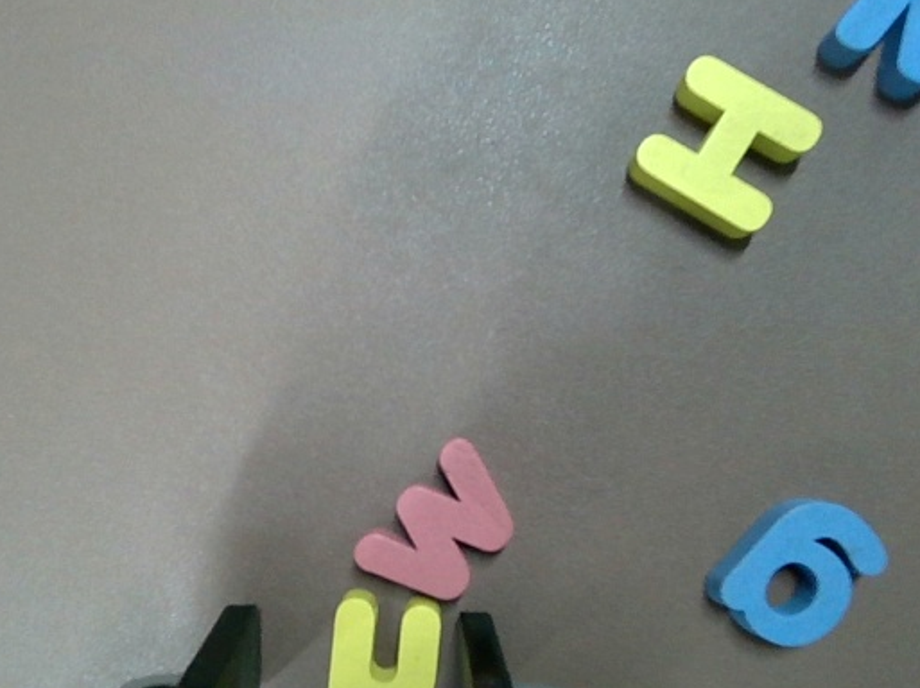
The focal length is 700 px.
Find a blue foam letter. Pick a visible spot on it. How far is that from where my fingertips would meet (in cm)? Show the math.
Where the fingertips would meet: pixel (354, 666), depth ≈ 16.4 cm
Blue foam letter: pixel (816, 538), depth ≈ 14.7 cm
Forward = object depth - fingertip depth = 14.7 - 16.4 = -1.7 cm
Right of the fingertips ≈ 10.0 cm
Down from the fingertips ≈ -3.3 cm
Straight-line distance = √(forward² + right² + down²) = √((-1.7)² + 10.0² + (-3.3)²) = 10.7 cm
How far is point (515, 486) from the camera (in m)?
0.16
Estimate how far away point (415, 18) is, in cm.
16.3
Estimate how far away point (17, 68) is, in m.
0.17
